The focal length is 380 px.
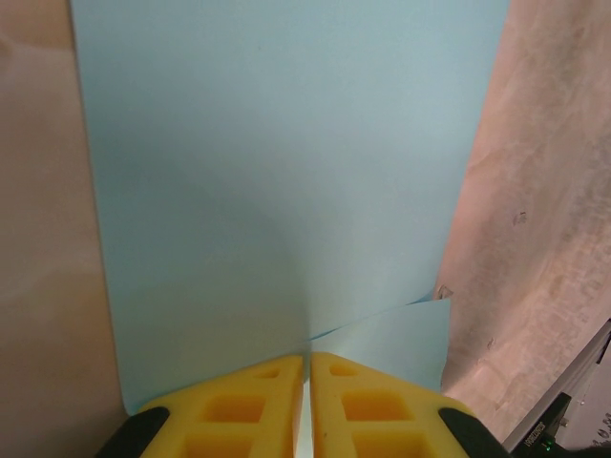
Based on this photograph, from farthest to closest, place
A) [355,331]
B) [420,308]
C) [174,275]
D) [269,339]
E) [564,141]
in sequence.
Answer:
[564,141] > [420,308] > [355,331] > [269,339] > [174,275]

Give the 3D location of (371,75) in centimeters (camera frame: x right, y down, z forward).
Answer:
(1.5, -3.2, 7.5)

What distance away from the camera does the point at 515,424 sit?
0.315 metres

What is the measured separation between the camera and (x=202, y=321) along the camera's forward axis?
0.229ft

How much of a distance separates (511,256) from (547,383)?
0.268 metres

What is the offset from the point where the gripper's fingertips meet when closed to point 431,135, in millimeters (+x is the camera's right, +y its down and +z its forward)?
(33, -59, 2)

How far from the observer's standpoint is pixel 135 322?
61 millimetres

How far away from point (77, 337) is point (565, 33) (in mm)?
163

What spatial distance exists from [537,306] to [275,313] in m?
0.211

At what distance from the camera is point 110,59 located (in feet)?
0.152

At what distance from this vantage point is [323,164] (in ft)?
0.247

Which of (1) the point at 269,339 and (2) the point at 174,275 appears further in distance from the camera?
(1) the point at 269,339

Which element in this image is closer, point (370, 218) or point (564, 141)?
point (370, 218)

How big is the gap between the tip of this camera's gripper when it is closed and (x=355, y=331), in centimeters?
1.9

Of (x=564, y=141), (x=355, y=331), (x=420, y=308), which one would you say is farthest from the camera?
(x=564, y=141)

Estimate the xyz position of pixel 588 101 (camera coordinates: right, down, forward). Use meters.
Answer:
(0.126, -0.057, 0.162)

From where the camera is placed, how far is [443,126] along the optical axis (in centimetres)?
9.7

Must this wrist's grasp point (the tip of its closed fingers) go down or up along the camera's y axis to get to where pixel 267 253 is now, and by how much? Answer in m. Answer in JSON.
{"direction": "up", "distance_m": 0.030}

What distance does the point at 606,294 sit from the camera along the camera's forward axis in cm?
39.8

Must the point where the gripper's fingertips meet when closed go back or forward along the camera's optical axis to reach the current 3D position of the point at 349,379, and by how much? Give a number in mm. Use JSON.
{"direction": "back", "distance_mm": 20}

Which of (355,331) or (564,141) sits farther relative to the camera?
(564,141)

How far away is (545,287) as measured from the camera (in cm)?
22.3

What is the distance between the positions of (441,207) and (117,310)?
9.0 cm

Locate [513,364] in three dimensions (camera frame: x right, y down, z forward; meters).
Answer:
(0.136, 0.084, 0.236)

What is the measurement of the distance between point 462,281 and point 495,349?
0.088 meters

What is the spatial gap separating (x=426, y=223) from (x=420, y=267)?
1.5 centimetres

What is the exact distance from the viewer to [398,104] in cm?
8.4
